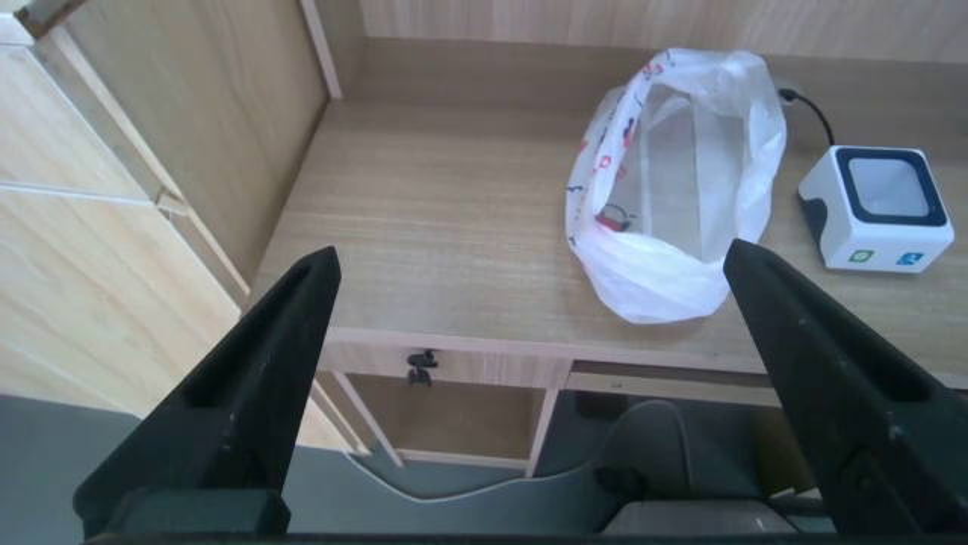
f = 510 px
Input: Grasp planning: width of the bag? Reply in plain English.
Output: Roughly 0.19 metres.
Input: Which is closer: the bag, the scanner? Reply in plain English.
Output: the scanner
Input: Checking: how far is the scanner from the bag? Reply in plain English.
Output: Approximately 0.20 metres.
